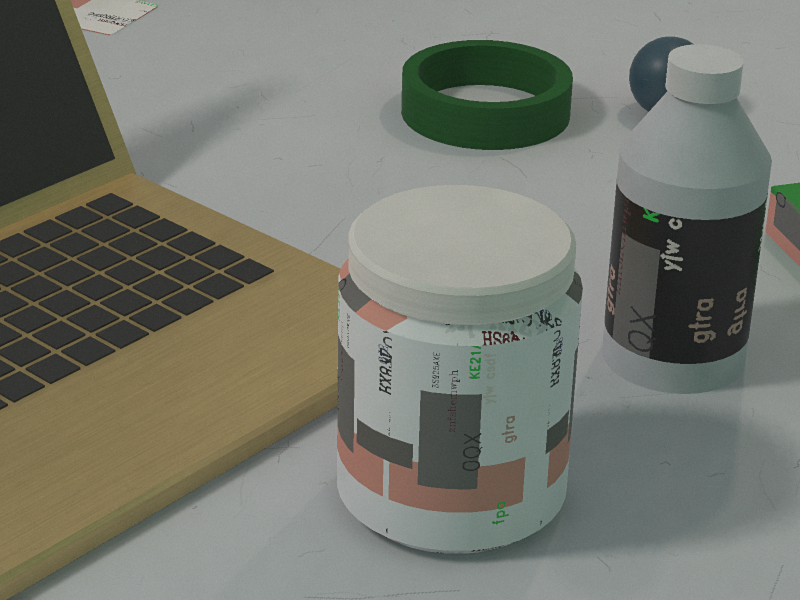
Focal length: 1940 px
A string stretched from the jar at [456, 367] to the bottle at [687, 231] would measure 0.154 m.
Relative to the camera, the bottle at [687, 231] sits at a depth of 0.782 m.
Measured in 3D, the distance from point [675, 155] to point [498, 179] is 0.225 m.
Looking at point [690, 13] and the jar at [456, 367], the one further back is point [690, 13].
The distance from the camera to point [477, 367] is 0.674 m.
